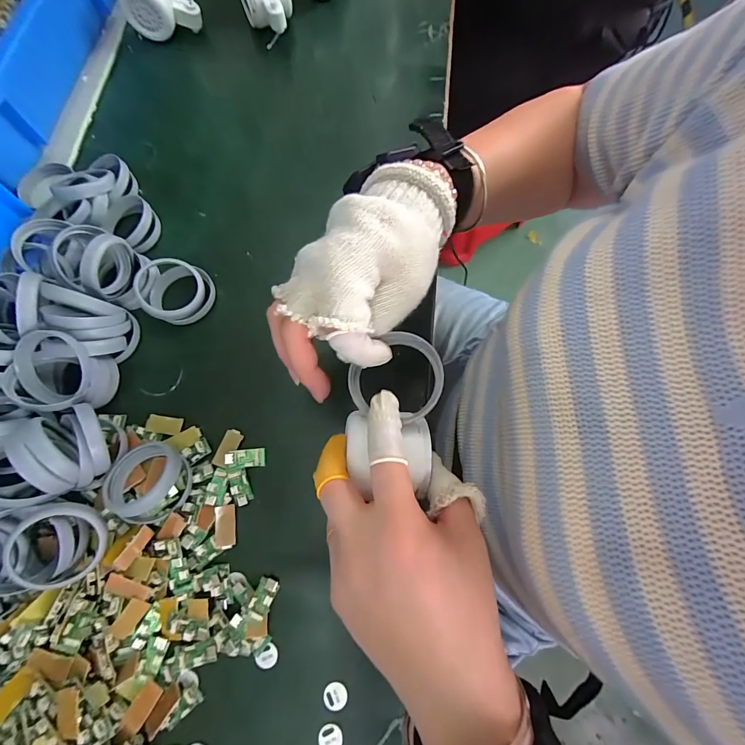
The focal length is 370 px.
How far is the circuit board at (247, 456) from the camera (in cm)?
31.8
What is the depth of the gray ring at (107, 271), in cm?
33.7
